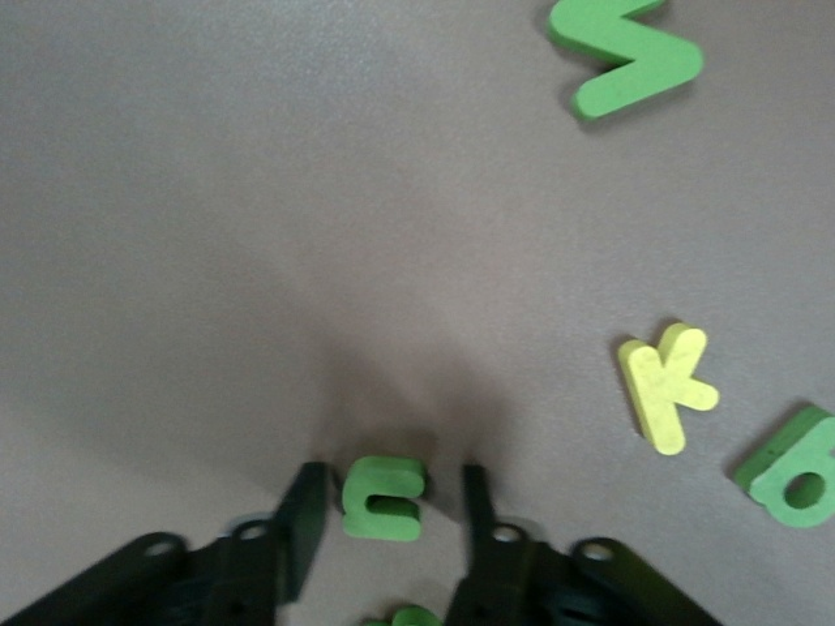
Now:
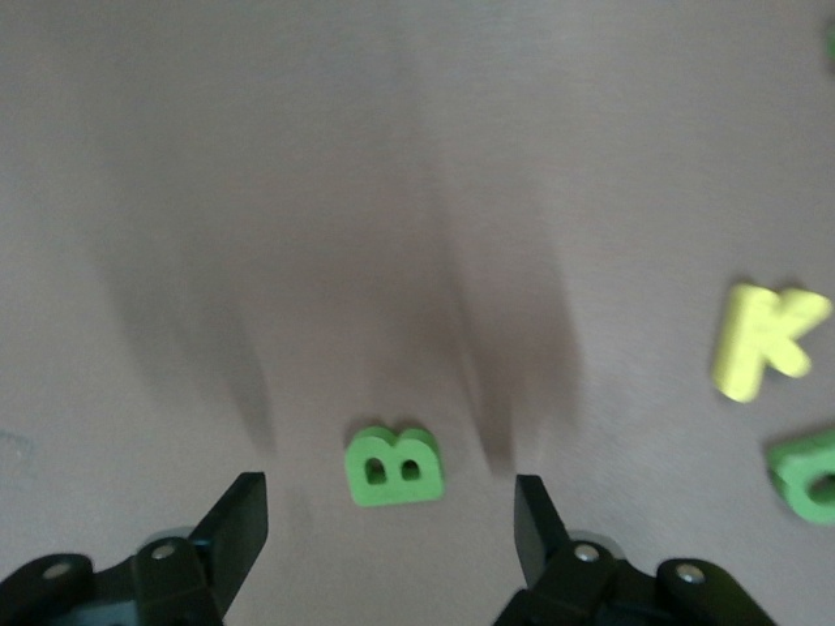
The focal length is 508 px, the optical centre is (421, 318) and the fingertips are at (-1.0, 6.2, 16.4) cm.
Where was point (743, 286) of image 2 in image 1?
[624, 348]
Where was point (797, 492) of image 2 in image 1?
[777, 505]
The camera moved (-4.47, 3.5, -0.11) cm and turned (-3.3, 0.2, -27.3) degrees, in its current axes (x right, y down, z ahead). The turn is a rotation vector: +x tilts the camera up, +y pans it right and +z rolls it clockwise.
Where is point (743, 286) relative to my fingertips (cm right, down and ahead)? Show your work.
In image 1: (624, 348)
Lens distortion: small
Without the rotation = (624, 348) rotated by (3.3, -0.2, 27.3) degrees = (591, 408)
Disparity in x = 591 − 743 = -152 px
Pixels from centre = 591 − 421 = 170 px
Depth = (focal length × move right − pixels from centre × move ahead) ÷ disparity = (508 × (-4.47) − 170 × (-0.11)) ÷ (-152) = (-2270.76 − (-18.7)) ÷ (-152) = -2252.06 ÷ (-152) = 14.8 cm
Right of the camera = (x − centre x) × depth ÷ focal length = (743 − 421) × 14.8 ÷ 508 = 9.4 cm
Down from the camera = (y − centre y) × depth ÷ focal length = (286 − 318) × 14.8 ÷ 508 = -0.9 cm
Offset = (right, down, depth) − fingertips = (9.4, -0.9, 14.8) − (-1.0, 6.2, 16.4) = (10.4, -7.1, -1.6) cm
Would closing now pinch that exact spot? no
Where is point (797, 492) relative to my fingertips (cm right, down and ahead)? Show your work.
In image 1: (777, 505)
Lens distortion: small
Without the rotation = (777, 505) rotated by (3.3, -0.2, 27.3) degrees = (650, 610)
Disparity in x = 650 − 797 = -147 px
Pixels from centre = 650 − 421 = 229 px
Depth = (focal length × move right − pixels from centre × move ahead) ÷ disparity = (508 × (-4.47) − 229 × (-0.11)) ÷ (-147) = (-2270.76 − (-25.19)) ÷ (-147) = -2245.57 ÷ (-147) = 15.3 cm
Right of the camera ≈ 11.5 cm
Down from the camera ≈ 5.3 cm
Offset = (right, down, depth) − fingertips = (11.5, 5.3, 15.3) − (-1.0, 6.2, 16.4) = (12.5, -0.9, -1.1) cm
Would closing now pinch that exact spot? no
